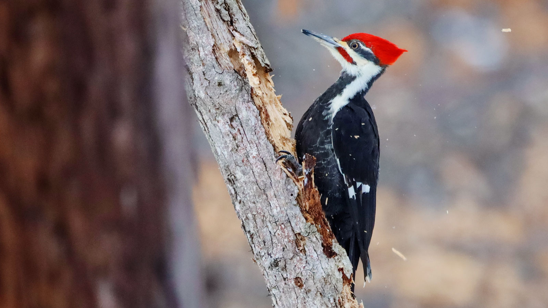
Input: Which is nearer to the camera, would you say: the spot at <307, 211> or the bird?
Output: spot at <307, 211>
Input: Does the camera see the spot at <57, 28> at a greater distance than the spot at <278, 159>?
Output: no
Input: Give me the depth of the spot at <38, 262>. I need it in inches. Digits only.
Output: 11.1
